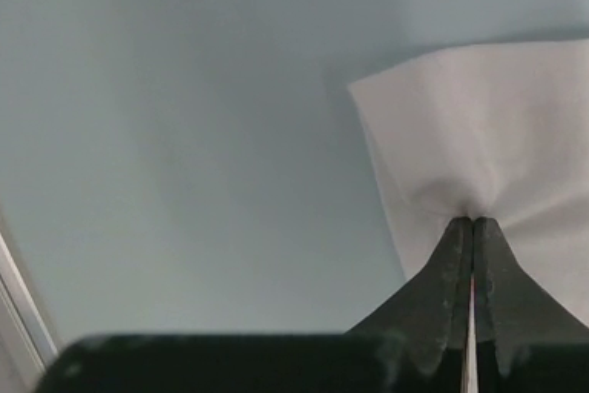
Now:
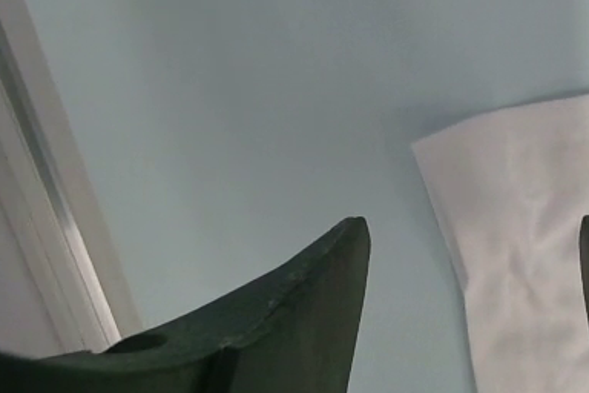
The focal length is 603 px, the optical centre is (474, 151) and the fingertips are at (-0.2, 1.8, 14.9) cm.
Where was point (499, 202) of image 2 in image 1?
[462, 168]
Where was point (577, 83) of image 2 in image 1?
[578, 19]
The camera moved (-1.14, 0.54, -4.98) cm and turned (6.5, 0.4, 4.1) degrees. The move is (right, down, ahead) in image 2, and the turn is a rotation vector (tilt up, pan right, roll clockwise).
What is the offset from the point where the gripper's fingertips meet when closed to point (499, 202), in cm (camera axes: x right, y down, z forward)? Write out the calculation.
Same point in image 1: (462, 168)
Lens distortion: small
Corrected for the turn = (462, 168) rotated by (-6.5, -0.4, -4.1) degrees = (461, 238)
Shift in x = 461 - 499 = -38 px
Pixels from centre = 461 - 474 = -13 px
Depth = (focal length × move right - pixels from centre × move ahead) / shift = (603 × (-1.14) - (-13) × (-4.98)) / (-38) = (-687.42 - 64.74) / (-38) = -752.16 / (-38) = 19.8 cm
Right of the camera = (x - centre x) × depth / focal length = (499 - 474) × 19.8 / 603 = 0.8 cm
Down from the camera = (y - centre y) × depth / focal length = (202 - 151) × 19.8 / 603 = 1.7 cm
From the fingertips = (right, down, depth) - fingertips = (0.8, 1.7, 19.8) - (-0.2, 1.8, 14.9) = (1.0, -0.1, 4.9) cm
Is that point where the fingertips would close? no
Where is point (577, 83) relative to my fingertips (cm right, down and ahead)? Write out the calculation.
Same point in image 1: (578, 19)
Lens distortion: small
Corrected for the turn = (578, 19) rotated by (-6.5, -0.4, -4.1) degrees = (565, 83)
Shift in x = 565 - 577 = -12 px
Pixels from centre = 565 - 474 = 91 px
Depth = (focal length × move right - pixels from centre × move ahead) / shift = (603 × (-1.14) - 91 × (-4.98)) / (-12) = (-687.42 - (-453.18)) / (-12) = -234.24 / (-12) = 19.5 cm
Right of the camera = (x - centre x) × depth / focal length = (577 - 474) × 19.5 / 603 = 3.3 cm
Down from the camera = (y - centre y) × depth / focal length = (83 - 151) × 19.5 / 603 = -2.2 cm
From the fingertips = (right, down, depth) - fingertips = (3.3, -2.2, 19.5) - (-0.2, 1.8, 14.9) = (3.5, -4.0, 4.6) cm
Is that point where the fingertips would close? no
